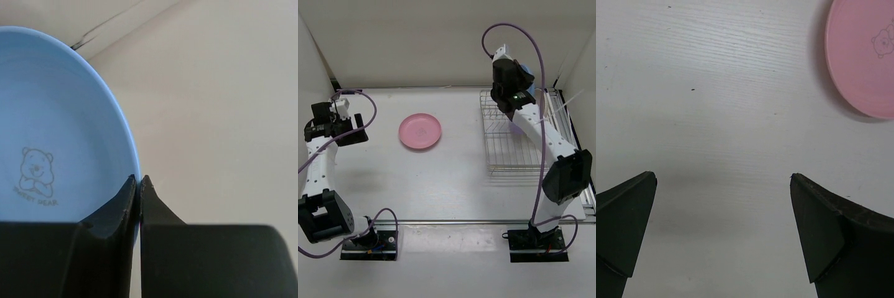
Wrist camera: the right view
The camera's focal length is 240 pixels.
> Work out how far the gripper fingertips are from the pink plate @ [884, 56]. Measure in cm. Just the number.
30.8
